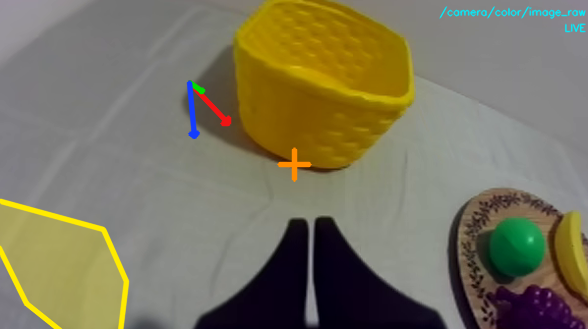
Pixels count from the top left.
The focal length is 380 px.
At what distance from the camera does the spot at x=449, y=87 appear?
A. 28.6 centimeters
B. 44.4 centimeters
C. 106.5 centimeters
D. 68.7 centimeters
D
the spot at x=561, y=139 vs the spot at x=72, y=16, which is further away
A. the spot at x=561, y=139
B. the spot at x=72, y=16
A
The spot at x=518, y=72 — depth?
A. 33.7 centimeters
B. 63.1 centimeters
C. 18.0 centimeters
B
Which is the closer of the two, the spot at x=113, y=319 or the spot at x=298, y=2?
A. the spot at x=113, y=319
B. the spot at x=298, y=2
A
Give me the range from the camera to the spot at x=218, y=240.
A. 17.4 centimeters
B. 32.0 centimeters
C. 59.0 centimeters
B
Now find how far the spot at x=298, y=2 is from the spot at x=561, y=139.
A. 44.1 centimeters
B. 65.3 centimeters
B
